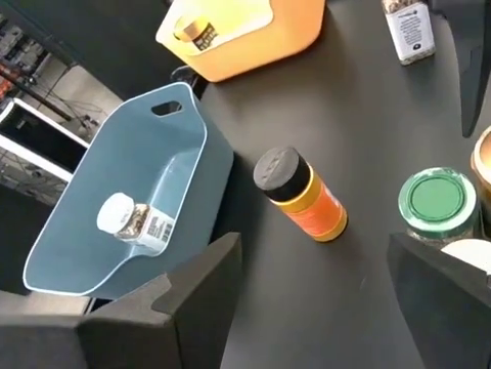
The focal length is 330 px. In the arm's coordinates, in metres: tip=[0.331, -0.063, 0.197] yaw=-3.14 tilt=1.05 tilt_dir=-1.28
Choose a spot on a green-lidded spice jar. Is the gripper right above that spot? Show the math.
Green-lidded spice jar: pixel (438, 199)
Going straight down, the gripper lands at: (415, 352)
Offset right in the picture ≈ 0.045 m
Offset up in the picture ≈ 0.063 m
Picture right, in the arm's axes = (cos(yaw), sin(yaw)) = (cos(-3.14), sin(-3.14)) = (-1.000, -0.002)
Picture up, in the arm's axes = (-sin(yaw), cos(yaw)) = (0.002, -1.000)
Move = offset right · picture right + offset up · picture up = 0.045 · (-1.000, -0.002) + 0.063 · (0.002, -1.000) = (-0.045, -0.063) m
Goal = tip + move = (0.331, -0.063) + (-0.045, -0.063) = (0.286, -0.126) m
Distance to move = √((-0.045)² + (-0.063)²) = 0.077 m
Lined up (within 0.02 m)? 0.077 ≥ 0.02, so no
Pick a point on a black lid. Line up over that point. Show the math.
Black lid: pixel (280, 173)
Going straight down, the gripper lands at: (415, 352)
Offset right in the picture ≈ -0.062 m
Offset up in the picture ≈ 0.120 m
Picture right, in the arm's axes = (cos(yaw), sin(yaw)) = (cos(-3.14), sin(-3.14)) = (-1.000, -0.002)
Picture up, in the arm's axes = (-sin(yaw), cos(yaw)) = (0.002, -1.000)
Move = offset right · picture right + offset up · picture up = -0.062 · (-1.000, -0.002) + 0.120 · (0.002, -1.000) = (0.062, -0.120) m
Goal = tip + move = (0.331, -0.063) + (0.062, -0.120) = (0.393, -0.183) m
Distance to move = √(0.062² + (-0.120)²) = 0.135 m
Lined up before moving (within 0.02 m)? 0.135 ≥ 0.02, so no
